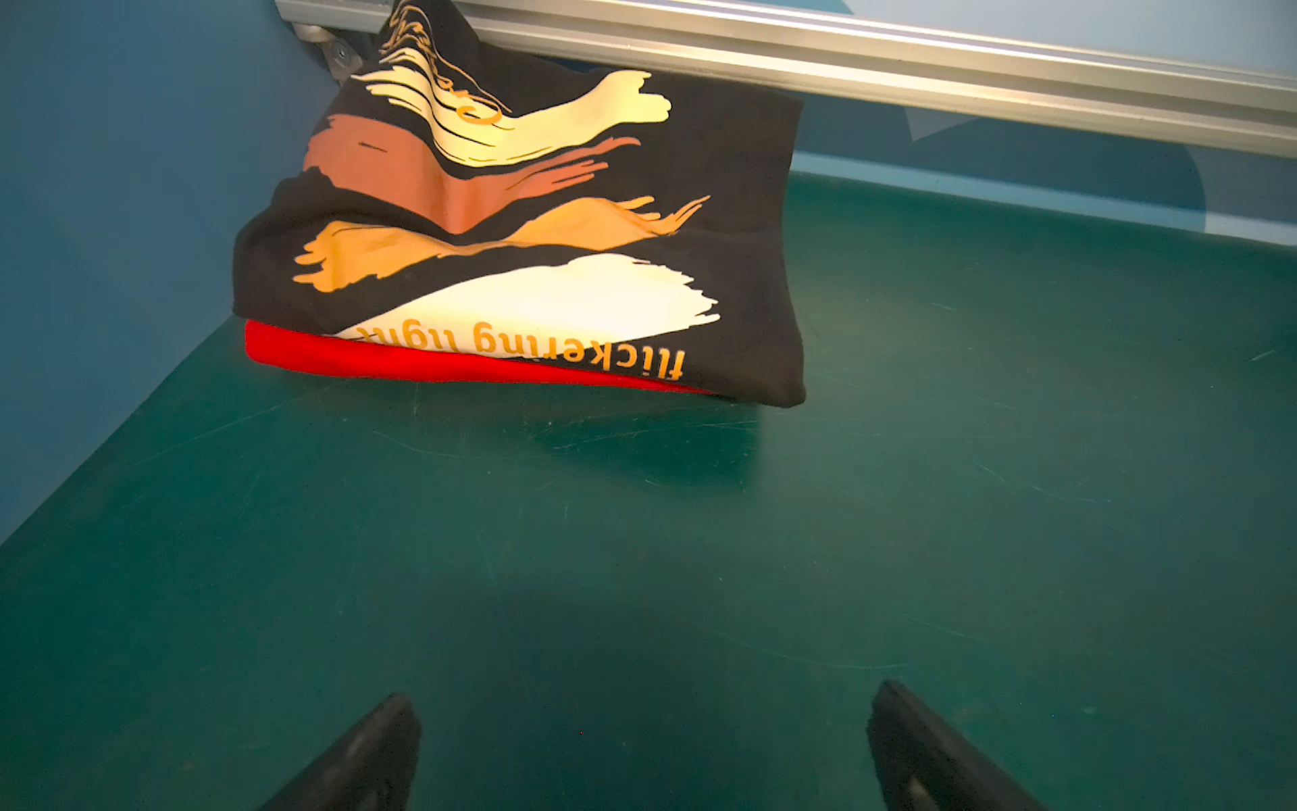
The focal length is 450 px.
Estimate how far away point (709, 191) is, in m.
0.23
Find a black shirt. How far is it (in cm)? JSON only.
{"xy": [744, 210], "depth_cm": 22.5}
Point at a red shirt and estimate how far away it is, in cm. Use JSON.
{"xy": [392, 359], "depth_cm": 19.1}
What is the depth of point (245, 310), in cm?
17.3
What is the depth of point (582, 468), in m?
0.19
